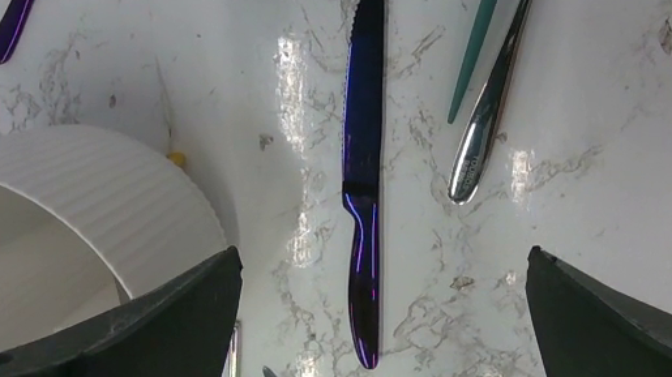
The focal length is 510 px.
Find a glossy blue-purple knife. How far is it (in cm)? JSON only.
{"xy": [366, 73], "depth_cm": 24.0}
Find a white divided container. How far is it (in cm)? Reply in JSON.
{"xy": [81, 208], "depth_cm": 18.6}
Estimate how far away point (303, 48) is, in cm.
24.2
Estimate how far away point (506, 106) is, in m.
0.24
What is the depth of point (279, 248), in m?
0.28
